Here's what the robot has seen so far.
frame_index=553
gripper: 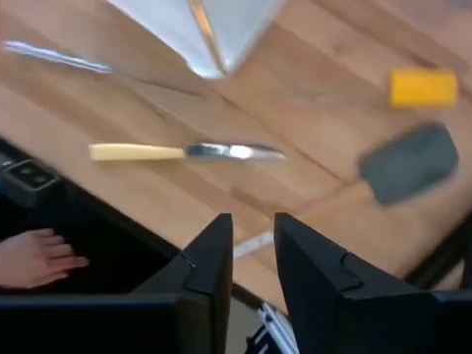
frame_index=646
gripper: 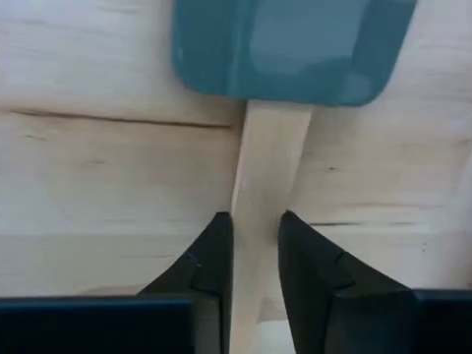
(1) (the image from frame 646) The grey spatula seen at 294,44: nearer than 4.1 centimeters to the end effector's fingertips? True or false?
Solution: False.
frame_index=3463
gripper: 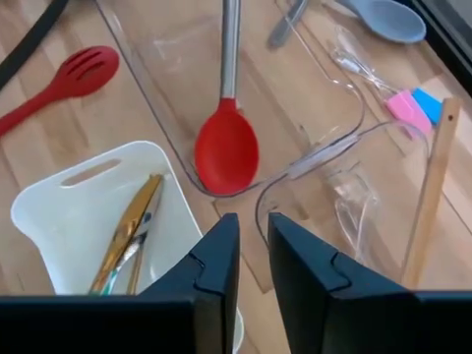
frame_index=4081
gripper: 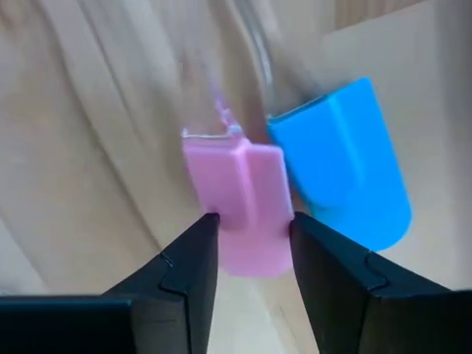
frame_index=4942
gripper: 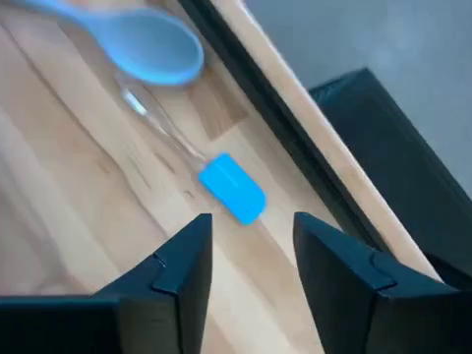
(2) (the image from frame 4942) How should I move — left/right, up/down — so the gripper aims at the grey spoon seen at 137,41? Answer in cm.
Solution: 8.5 centimeters left, 6.6 centimeters up.
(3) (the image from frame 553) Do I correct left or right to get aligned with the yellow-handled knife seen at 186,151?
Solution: Left.
